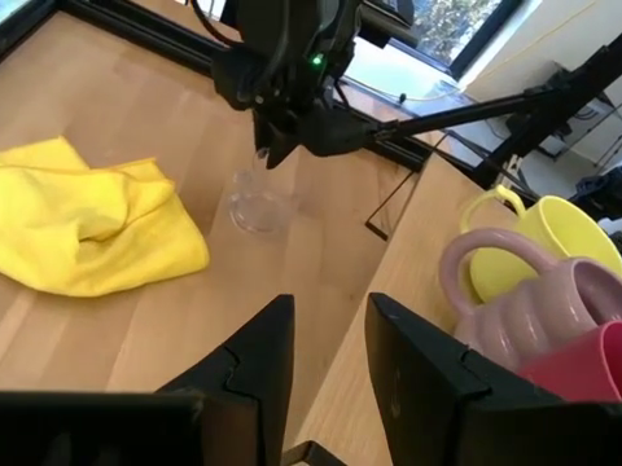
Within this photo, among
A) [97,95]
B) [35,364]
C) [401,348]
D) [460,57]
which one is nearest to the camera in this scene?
[401,348]

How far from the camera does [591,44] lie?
286.1 cm

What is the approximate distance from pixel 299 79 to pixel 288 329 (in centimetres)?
35.2

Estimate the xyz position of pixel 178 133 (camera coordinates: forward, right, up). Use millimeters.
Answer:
(543, -175, 130)

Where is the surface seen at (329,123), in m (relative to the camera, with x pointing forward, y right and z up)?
(0.391, 0.017, 0.101)

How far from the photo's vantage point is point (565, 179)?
3231 mm

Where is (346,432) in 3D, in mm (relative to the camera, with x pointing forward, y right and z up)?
(250, 21, -120)

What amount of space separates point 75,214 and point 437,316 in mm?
328

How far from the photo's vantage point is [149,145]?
1.665 ft

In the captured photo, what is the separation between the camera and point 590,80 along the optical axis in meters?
0.614

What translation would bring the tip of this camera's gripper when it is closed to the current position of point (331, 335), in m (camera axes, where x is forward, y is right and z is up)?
(0.361, 0.017, -0.095)

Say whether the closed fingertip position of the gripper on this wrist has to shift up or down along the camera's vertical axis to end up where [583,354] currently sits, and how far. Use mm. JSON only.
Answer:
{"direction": "down", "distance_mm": 35}

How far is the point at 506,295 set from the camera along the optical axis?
30.2 centimetres

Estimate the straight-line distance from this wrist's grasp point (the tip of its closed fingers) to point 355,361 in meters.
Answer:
0.187

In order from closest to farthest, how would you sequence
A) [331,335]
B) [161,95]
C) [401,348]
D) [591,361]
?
[401,348]
[591,361]
[331,335]
[161,95]

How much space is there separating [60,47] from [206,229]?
1.076 feet

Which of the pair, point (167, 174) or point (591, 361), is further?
point (167, 174)

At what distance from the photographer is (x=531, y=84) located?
3.137 meters

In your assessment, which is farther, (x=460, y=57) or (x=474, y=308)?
(x=460, y=57)

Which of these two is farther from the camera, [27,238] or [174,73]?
[174,73]

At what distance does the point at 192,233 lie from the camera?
1.421ft

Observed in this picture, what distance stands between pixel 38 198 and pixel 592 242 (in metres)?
0.491

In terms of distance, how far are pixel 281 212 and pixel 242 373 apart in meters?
0.487

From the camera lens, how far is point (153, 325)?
0.381m

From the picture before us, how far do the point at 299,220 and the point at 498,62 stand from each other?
315.2cm

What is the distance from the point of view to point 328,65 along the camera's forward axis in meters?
0.410

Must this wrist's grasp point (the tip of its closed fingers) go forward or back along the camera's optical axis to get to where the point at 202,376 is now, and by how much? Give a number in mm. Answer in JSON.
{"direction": "back", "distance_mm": 48}
